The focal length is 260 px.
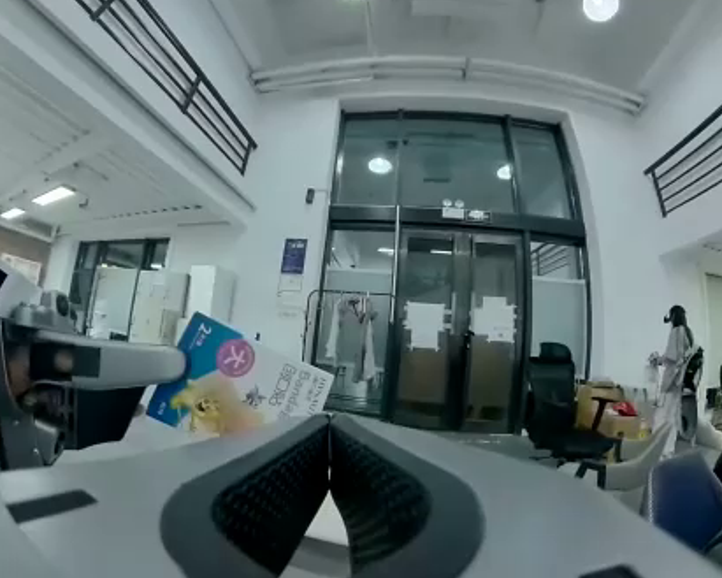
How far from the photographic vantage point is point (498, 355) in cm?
293.7

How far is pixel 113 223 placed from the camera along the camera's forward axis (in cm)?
369.3

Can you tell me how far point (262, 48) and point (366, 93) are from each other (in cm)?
182.2

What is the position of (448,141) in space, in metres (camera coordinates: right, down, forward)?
(1.309, -2.136, 3.545)

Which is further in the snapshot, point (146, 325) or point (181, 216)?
point (181, 216)

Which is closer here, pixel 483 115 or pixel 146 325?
pixel 146 325

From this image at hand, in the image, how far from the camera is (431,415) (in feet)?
9.54

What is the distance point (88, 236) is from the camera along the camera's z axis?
3834 millimetres

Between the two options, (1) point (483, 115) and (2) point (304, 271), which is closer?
(2) point (304, 271)

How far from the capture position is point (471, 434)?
2.77 metres

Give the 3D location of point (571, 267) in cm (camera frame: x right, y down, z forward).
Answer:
(277.6, -27.4, 306.1)

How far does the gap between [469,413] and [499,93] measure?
4.32 metres

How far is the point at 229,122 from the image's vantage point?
286.1 centimetres

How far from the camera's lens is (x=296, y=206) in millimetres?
3233

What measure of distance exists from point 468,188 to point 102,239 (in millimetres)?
6558

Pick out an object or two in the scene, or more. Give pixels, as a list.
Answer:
- bandage box [232,385]

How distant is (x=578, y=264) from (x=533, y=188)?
3.892ft

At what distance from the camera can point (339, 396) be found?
10.056 feet
